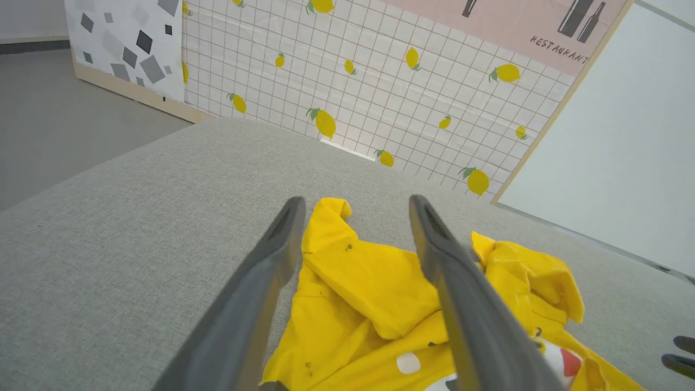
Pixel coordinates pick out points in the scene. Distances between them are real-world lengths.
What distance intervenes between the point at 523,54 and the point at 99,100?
1601 mm

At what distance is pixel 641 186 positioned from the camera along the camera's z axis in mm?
987

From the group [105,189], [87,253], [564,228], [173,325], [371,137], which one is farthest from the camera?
[564,228]

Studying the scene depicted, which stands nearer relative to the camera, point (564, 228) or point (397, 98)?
point (397, 98)

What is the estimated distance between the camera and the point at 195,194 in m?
0.271

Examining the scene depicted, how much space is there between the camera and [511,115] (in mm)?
825

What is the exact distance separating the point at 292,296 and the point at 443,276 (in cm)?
16.1

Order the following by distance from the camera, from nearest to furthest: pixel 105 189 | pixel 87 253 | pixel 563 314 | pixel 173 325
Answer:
pixel 173 325
pixel 87 253
pixel 563 314
pixel 105 189

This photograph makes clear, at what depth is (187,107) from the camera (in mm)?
1073

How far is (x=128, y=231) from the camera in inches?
8.54

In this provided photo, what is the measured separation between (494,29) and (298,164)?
72.6 cm

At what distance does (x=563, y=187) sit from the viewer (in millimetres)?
1058

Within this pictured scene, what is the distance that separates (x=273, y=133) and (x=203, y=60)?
753mm

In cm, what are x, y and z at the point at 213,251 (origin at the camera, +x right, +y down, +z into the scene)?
(-11.3, 5.5, 22.0)

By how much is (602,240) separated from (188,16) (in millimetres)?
1897

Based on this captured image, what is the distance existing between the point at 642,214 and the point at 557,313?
4.372ft

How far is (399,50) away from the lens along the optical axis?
80.2 centimetres

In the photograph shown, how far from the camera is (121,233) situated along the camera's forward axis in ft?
0.701

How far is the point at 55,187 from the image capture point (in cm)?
24.5

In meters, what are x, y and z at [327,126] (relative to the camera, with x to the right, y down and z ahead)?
(-0.074, -0.222, 0.976)

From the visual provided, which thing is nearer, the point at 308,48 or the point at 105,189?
the point at 105,189

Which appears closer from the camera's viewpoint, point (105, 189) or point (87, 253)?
point (87, 253)

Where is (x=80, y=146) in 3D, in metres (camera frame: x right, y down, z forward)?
(-0.884, -0.132, 0.829)
